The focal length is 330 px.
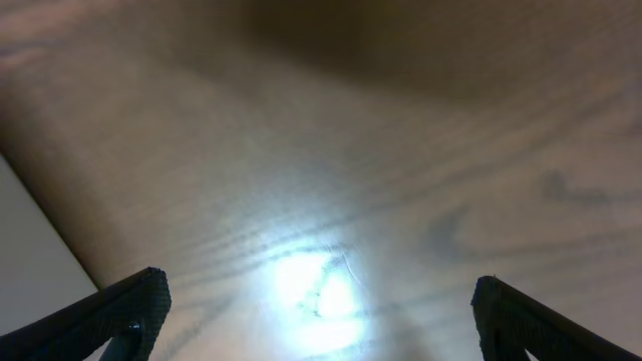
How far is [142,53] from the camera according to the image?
18.1 centimetres

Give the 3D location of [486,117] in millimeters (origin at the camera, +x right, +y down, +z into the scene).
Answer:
(96, -35, 186)

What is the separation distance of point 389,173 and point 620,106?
0.14m

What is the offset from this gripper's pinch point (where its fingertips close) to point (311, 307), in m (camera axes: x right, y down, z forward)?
(-0.004, 0.050, 0.119)

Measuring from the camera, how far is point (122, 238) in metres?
0.20

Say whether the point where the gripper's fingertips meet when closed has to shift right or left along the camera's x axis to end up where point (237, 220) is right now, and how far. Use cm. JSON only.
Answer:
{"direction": "left", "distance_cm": 5.0}

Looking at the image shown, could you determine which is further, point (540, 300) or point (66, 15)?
point (540, 300)

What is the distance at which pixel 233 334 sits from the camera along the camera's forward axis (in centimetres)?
21.9

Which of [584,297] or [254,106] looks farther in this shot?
[584,297]

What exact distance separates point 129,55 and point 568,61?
24.4cm

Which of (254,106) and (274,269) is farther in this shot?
(274,269)

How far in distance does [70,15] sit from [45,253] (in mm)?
143

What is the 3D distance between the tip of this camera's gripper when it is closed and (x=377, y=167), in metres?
0.11

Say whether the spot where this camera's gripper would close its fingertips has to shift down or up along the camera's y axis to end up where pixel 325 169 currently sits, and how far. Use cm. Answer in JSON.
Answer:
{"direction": "up", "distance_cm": 4.0}

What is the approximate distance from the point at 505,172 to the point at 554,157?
0.03m

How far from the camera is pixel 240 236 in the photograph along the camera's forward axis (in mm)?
204

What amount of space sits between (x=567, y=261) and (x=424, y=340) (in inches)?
4.10

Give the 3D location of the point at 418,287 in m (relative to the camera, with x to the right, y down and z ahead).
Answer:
(0.065, 0.070, 0.210)

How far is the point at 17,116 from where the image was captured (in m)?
0.19

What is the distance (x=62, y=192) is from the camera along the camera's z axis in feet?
0.65

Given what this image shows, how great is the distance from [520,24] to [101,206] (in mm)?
265

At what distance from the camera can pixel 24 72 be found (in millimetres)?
184

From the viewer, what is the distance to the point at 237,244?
20.5 centimetres

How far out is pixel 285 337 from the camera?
21.9cm

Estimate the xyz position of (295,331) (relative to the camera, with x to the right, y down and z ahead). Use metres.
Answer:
(-0.015, 0.103, 0.218)
